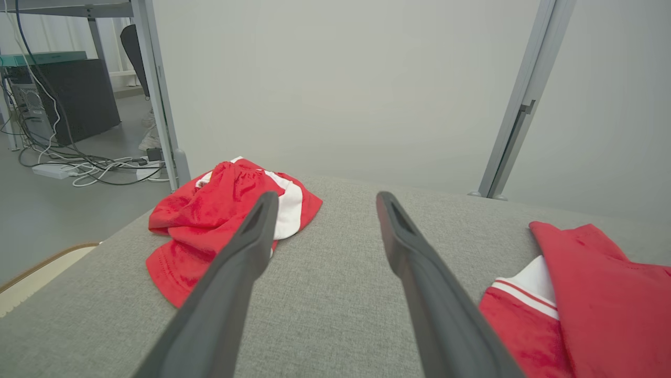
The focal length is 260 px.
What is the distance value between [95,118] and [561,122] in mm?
2321

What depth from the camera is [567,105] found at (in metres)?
0.584

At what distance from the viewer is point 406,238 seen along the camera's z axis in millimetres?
80

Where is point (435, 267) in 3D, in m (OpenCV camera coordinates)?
(0.028, 0.023, 0.070)

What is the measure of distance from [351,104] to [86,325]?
2.103 ft

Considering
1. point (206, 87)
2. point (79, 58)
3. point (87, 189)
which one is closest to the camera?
point (206, 87)

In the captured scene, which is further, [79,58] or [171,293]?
[79,58]

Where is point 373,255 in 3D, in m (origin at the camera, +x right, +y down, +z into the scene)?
(0.042, 0.082, 0.283)

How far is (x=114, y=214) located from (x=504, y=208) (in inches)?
48.81

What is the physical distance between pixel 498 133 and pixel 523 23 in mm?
246

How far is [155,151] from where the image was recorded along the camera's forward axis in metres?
1.278

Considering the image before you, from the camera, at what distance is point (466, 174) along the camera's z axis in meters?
0.705

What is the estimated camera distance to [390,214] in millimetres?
90

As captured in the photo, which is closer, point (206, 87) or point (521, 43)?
point (521, 43)

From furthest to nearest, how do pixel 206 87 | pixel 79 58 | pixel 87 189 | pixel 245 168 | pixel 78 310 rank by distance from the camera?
pixel 79 58 > pixel 87 189 > pixel 206 87 > pixel 245 168 > pixel 78 310

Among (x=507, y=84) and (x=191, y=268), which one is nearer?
(x=191, y=268)

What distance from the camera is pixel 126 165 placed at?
1.263m

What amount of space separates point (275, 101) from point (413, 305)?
73.8cm

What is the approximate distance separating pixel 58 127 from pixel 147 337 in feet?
6.177

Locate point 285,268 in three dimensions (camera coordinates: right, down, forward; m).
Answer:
(-0.051, 0.088, 0.263)

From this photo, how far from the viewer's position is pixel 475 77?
60.2 centimetres

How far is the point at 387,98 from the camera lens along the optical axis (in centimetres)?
66.4

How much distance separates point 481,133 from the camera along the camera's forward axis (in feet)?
2.136
